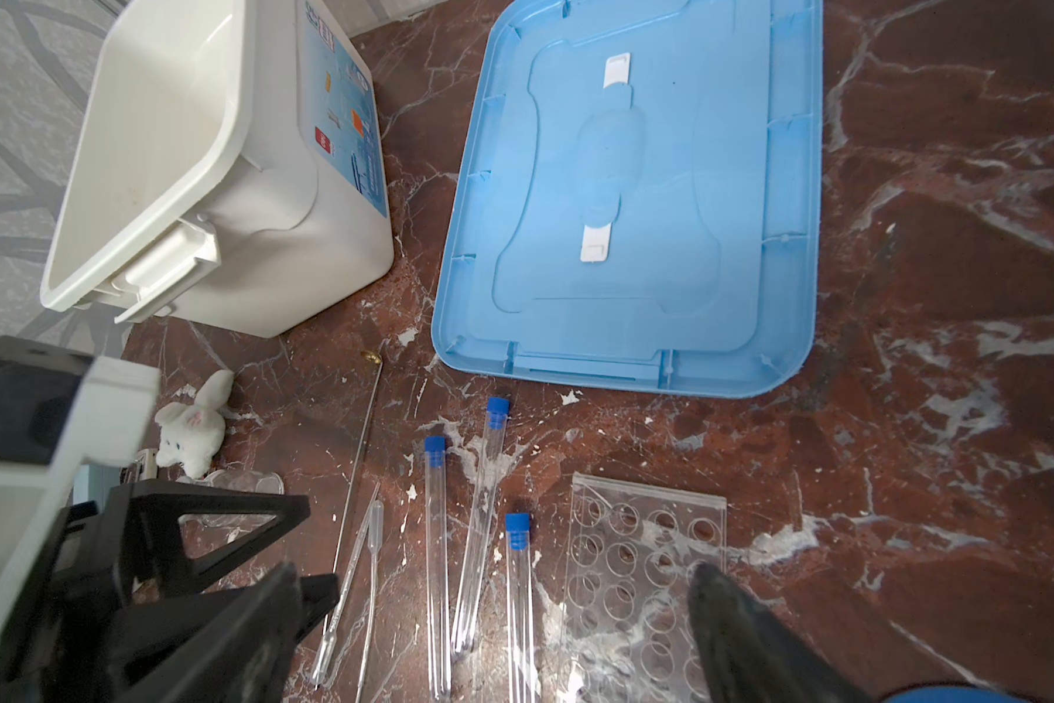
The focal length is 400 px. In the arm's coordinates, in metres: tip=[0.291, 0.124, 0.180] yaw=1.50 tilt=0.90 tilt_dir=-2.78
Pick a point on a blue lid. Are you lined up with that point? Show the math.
Blue lid: pixel (633, 242)
Where the gripper would land if lowered vertically: (615, 528)
Gap right in the image ≈ 0.032 m
Gap up in the image ≈ 0.172 m
Image right, in the arm's axes = (cos(yaw), sin(yaw)) = (cos(1.50), sin(1.50)) = (0.071, 0.997)
Image up, in the arm's axes = (-sin(yaw), cos(yaw)) = (-0.997, 0.071)
Move = gap right · image right + gap up · image up = 0.032 · (0.071, 0.997) + 0.172 · (-0.997, 0.071) = (-0.169, 0.044) m
Target = tip + move = (0.291, 0.124) + (-0.169, 0.044) = (0.122, 0.168) m
Length of the move = √((-0.169)² + 0.044²) = 0.175 m
Lined up (within 0.02 m)? 0.175 ≥ 0.02, so no
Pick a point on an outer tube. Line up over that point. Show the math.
Outer tube: pixel (520, 613)
Where the gripper would land if lowered vertically: (615, 528)
Gap right in the image ≈ -0.065 m
Gap up in the image ≈ -0.049 m
Image right, in the arm's axes = (cos(yaw), sin(yaw)) = (cos(1.50), sin(1.50)) = (0.071, 0.997)
Image up, in the arm's axes = (-sin(yaw), cos(yaw)) = (-0.997, 0.071)
Move = gap right · image right + gap up · image up = -0.065 · (0.071, 0.997) + (-0.049) · (-0.997, 0.071) = (0.044, -0.068) m
Target = tip + move = (0.291, 0.124) + (0.044, -0.068) = (0.335, 0.056) m
Length of the move = √(0.044² + (-0.068)²) = 0.081 m
Lined up already (within 0.02 m)? 0.081 ≥ 0.02, so no
